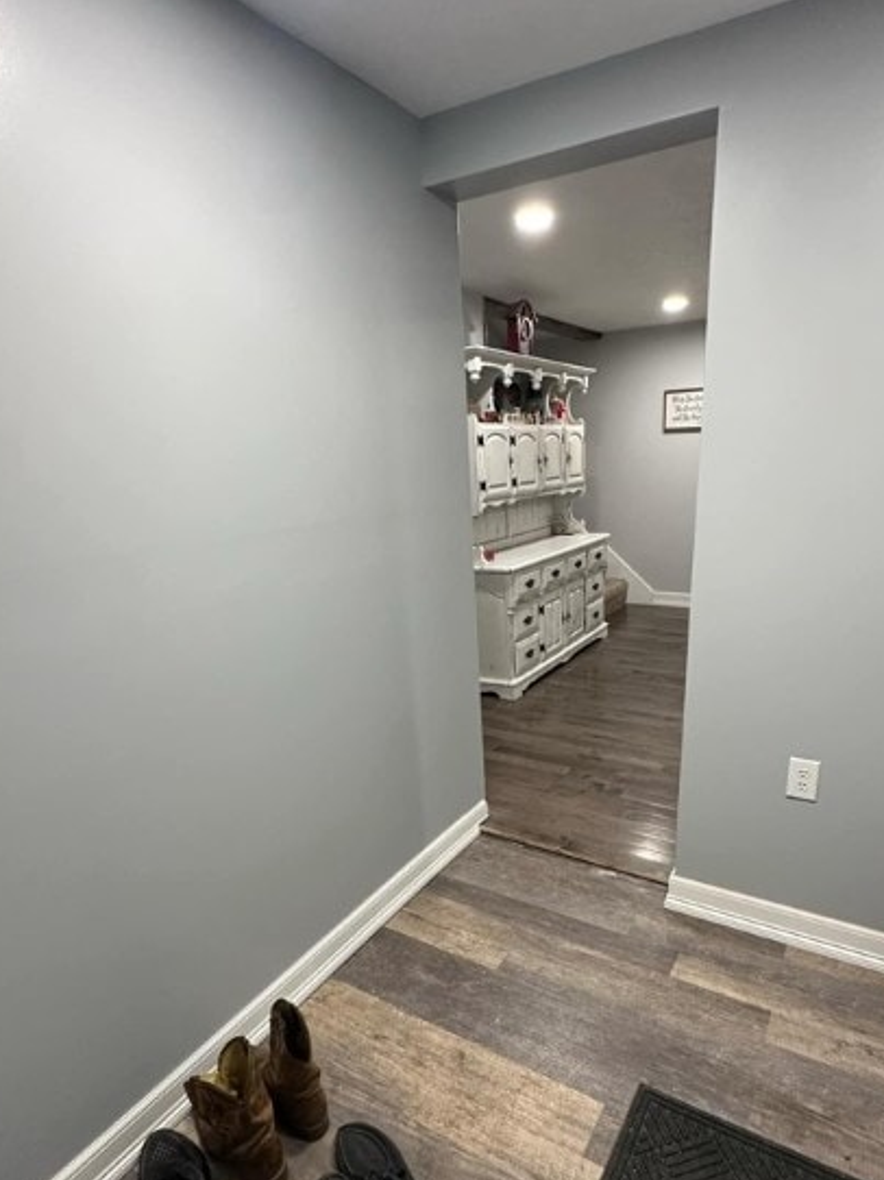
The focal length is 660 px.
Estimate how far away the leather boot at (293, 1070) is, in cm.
141.3
